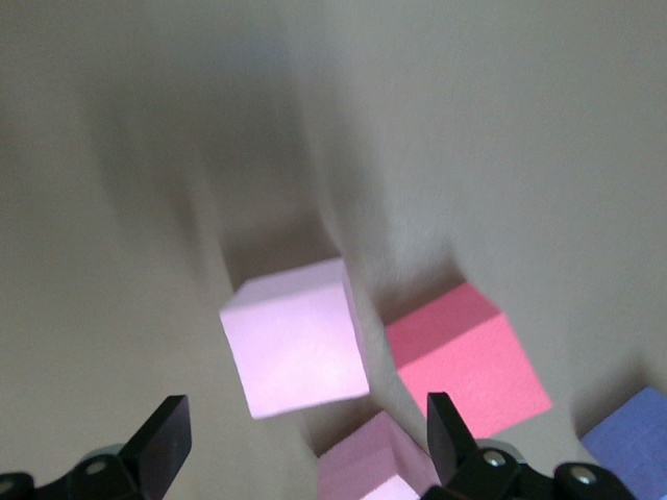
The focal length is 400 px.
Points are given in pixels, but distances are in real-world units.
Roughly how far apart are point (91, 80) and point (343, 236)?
0.170m

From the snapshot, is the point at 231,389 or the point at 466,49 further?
the point at 231,389

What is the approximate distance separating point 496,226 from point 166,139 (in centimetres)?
20.3

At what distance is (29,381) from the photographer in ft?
0.865

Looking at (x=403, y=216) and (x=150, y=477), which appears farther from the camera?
(x=403, y=216)

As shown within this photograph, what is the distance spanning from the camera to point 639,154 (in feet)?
0.772

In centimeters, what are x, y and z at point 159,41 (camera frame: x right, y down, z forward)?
(-9.8, -11.8, 22.3)

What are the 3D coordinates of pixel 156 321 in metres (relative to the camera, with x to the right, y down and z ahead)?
(-0.114, 0.044, 0.255)

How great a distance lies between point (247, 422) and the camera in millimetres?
270

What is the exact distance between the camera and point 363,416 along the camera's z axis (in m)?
0.269

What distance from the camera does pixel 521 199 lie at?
24.0 centimetres

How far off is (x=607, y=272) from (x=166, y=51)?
0.964 feet

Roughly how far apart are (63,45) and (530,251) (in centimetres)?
29.7

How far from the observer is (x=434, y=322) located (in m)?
0.227

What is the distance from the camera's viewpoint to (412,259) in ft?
0.813

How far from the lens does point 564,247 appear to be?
24.6 centimetres

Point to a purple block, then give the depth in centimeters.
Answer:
(630,439), 24.7 centimeters

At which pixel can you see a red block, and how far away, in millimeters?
(468, 358), 200 millimeters

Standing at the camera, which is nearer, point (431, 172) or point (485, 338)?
point (485, 338)
